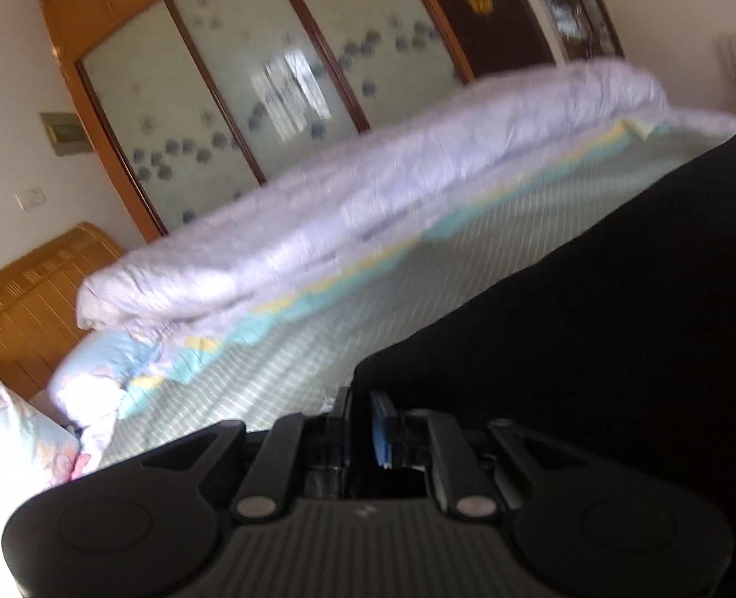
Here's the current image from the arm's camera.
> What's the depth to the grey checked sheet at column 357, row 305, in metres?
0.505 m
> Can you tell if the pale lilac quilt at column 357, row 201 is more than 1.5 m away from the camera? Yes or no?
No
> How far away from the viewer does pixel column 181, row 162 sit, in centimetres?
176.6 cm
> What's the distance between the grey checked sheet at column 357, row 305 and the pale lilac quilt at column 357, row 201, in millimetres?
368 mm
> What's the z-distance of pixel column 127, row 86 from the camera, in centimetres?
148.6 cm
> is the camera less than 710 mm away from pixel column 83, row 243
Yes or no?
No
